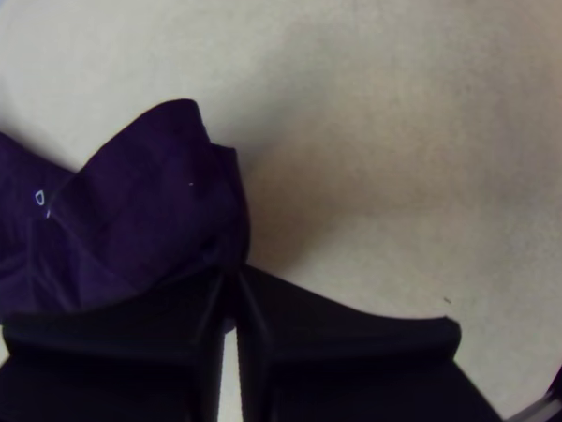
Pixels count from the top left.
Order the point at [204, 304] and the point at [462, 83] by distance to the camera: which is closest? Answer in JSON.

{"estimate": "point at [204, 304]"}

How much is the distance from the point at [353, 183] to the point at [434, 82]? (Unit: centimetres) Answer in JSON.

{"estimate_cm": 5}

Is the point at [465, 263] in excess of 5.3 centimetres from the lens? Answer in JSON.

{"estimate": true}

Find the depth of the point at [478, 239]. (Unit: centimetres) Answer in JSON.

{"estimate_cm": 11}

the depth at the point at [434, 82]? (Unit: centimetres) Answer in JSON.

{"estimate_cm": 11}

the depth at the point at [353, 183]? (Unit: centimetres) Answer in JSON.

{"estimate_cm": 13}

